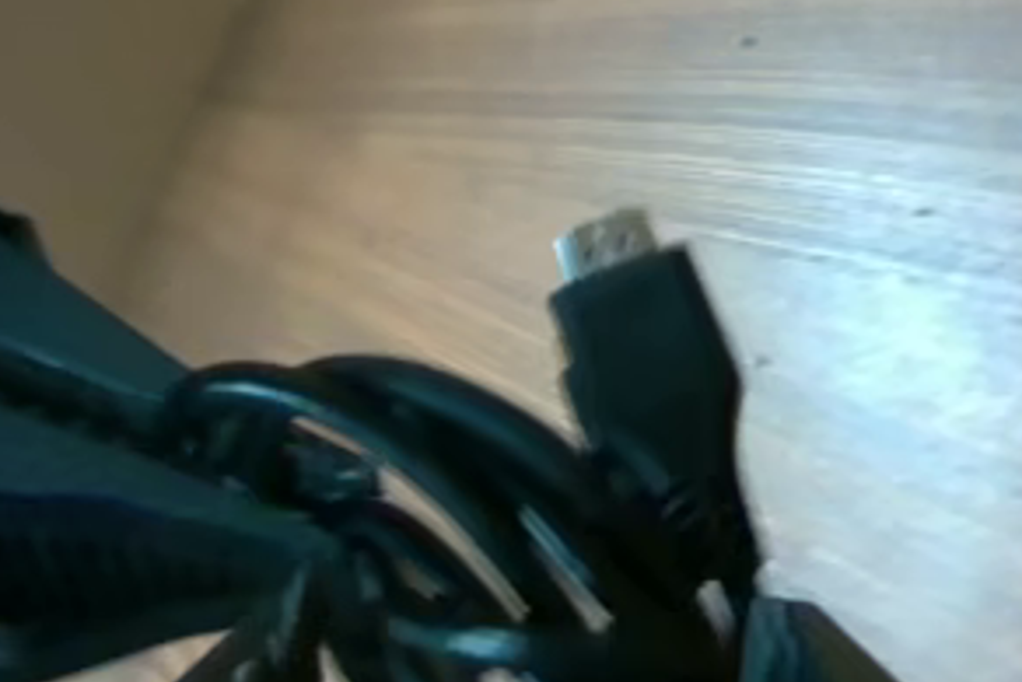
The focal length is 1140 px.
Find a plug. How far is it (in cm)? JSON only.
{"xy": [652, 379], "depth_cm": 13.2}
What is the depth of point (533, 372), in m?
0.499
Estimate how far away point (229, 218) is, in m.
0.817
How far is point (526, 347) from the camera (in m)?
0.510
